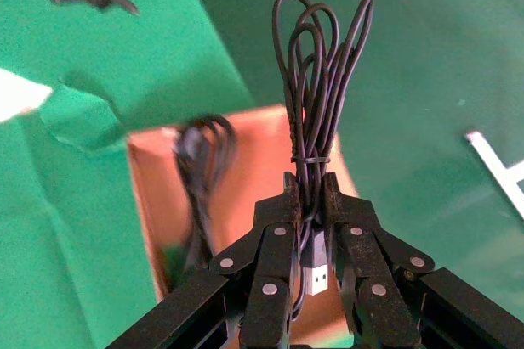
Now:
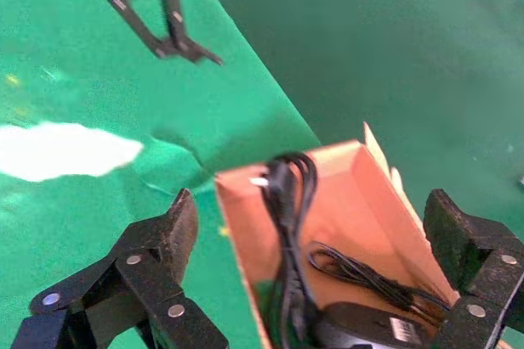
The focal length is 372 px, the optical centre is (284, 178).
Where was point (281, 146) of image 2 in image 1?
[210, 101]
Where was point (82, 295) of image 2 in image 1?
on the gripper
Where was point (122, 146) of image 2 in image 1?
[28, 90]
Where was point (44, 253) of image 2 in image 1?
out of view
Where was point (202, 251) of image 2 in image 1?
[110, 212]
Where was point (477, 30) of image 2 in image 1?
out of view
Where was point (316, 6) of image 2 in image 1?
out of view
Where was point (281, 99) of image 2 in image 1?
[214, 47]
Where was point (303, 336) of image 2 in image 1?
hidden
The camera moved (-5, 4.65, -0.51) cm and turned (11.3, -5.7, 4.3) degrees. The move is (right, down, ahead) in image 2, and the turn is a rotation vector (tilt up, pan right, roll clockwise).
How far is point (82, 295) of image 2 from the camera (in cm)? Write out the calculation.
In image 1: it moves with the camera, so can't triangulate
Depth by eye ≈ 9.0 cm
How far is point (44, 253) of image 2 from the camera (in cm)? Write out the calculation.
In image 1: out of view, so can't triangulate
Depth by eye ≈ 36.3 cm
